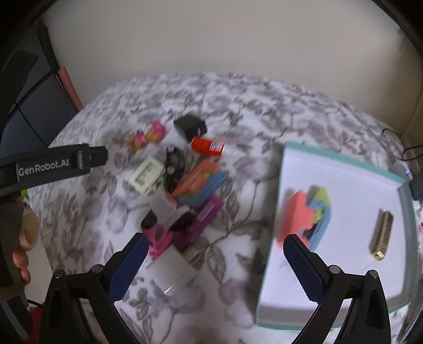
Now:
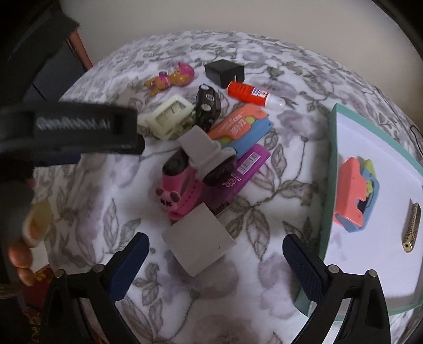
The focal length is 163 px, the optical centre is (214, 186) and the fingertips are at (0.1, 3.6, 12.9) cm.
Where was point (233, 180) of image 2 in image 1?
[195, 226]
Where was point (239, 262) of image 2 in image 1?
[204, 286]
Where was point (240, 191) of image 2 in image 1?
[201, 233]
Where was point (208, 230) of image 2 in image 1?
[175, 264]
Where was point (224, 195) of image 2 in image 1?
[188, 237]
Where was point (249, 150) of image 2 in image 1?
[206, 201]
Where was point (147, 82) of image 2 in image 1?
[128, 139]
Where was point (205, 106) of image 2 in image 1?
[170, 169]
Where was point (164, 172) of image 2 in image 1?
[141, 227]
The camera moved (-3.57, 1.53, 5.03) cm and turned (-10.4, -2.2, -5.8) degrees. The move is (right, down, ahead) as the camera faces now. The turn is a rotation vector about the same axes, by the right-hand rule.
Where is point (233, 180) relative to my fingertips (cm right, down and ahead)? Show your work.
Same point in image 1: (195, 226)
Lens distortion: small
Without the rotation = (195, 226) rotated by (10.4, 2.2, 5.8) degrees = (199, 194)
Shift in x = 199 - 233 = -34 px
Pixels from centre = 199 - 214 = -15 px
Depth = (focal length * move right - pixels from centre * move ahead) / shift = (163 * (-3.57) - (-15) * 5.03) / (-34) = (-581.91 - (-75.45)) / (-34) = -506.46 / (-34) = 14.9 cm
Right of the camera = (x - centre x) * depth / focal length = (233 - 214) * 14.9 / 163 = 1.7 cm
Down from the camera = (y - centre y) * depth / focal length = (180 - 186) * 14.9 / 163 = -0.5 cm
From the fingertips = (right, down, depth) - fingertips = (1.7, -0.5, 14.9) - (0.1, 3.6, 12.9) = (1.6, -4.1, 2.0) cm
Between the fingers? no
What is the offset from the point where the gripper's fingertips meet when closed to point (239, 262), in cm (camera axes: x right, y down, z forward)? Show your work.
Same point in image 1: (204, 286)
Lens distortion: too large to triangulate
Depth: about 12.6 cm
Right of the camera: about 2.1 cm
Down from the camera: about 6.4 cm
From the fingertips = (right, down, depth) - fingertips = (2.1, 6.4, 12.6) - (0.1, 3.6, 12.9) = (2.0, 2.8, -0.3) cm
Between the fingers? no
